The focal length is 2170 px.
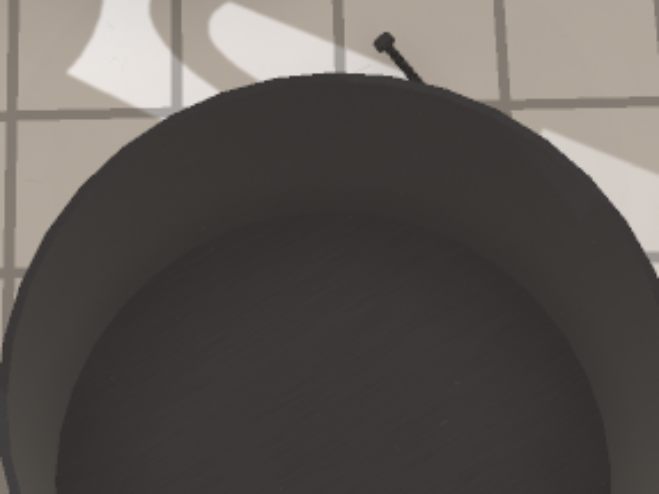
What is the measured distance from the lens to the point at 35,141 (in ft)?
2.54

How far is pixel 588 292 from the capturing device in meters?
0.70

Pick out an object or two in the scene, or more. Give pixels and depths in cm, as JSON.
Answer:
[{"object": "pot", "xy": [308, 430], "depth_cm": 74.0}]

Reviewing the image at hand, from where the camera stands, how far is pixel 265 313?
753mm

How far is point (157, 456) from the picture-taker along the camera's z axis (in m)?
0.74

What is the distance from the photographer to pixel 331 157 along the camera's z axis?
71.8cm

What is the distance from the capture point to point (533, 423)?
0.74m
